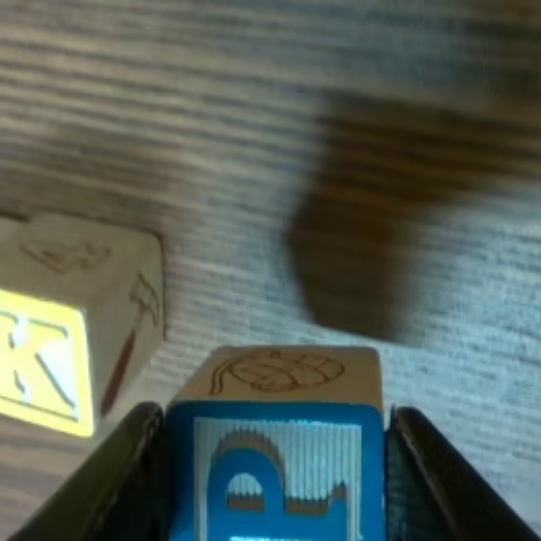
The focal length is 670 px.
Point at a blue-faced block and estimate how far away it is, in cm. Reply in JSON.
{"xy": [275, 414], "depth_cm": 8.7}
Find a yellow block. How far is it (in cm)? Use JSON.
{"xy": [19, 333], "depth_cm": 12.2}
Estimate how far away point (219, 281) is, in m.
0.141
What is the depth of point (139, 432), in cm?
8.2
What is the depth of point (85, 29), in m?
0.127
